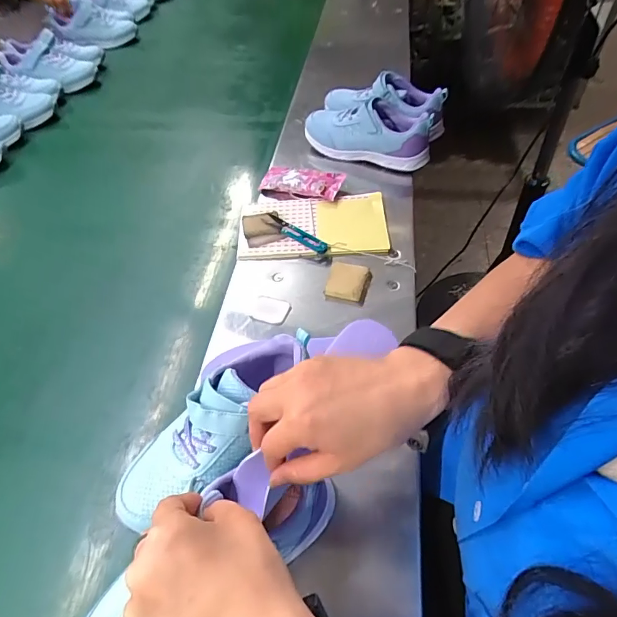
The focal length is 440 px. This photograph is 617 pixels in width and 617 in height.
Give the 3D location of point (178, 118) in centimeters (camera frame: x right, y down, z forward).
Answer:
(-27.6, -40.2, 93.7)

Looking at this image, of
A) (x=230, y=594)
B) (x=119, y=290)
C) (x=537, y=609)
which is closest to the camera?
(x=537, y=609)

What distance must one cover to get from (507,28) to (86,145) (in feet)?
2.715

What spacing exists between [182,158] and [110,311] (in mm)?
393

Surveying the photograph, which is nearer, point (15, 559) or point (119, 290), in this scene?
point (15, 559)

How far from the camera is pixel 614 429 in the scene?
0.550ft

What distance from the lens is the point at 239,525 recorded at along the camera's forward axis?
26.0 cm

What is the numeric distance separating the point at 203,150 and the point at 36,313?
447mm

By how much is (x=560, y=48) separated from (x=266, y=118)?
1.728 feet

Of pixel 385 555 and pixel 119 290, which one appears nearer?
pixel 385 555

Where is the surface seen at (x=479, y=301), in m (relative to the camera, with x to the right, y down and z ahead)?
(0.131, -0.005, 0.340)

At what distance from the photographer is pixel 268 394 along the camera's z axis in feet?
1.028

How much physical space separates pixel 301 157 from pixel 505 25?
43.5 cm

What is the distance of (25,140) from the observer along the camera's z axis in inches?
36.86

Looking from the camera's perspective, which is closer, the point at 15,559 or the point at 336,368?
the point at 336,368

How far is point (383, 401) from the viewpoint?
0.943 feet

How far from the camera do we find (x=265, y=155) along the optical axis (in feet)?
2.811

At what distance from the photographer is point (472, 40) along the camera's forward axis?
804mm

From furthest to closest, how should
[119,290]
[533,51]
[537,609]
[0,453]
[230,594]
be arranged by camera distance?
[533,51], [119,290], [0,453], [230,594], [537,609]

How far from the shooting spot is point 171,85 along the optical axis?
3.298ft

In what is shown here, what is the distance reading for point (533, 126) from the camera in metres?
1.896

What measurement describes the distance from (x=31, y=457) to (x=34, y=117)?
79.1 centimetres

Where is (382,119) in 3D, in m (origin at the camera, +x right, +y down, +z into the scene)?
(0.117, -0.299, 0.701)
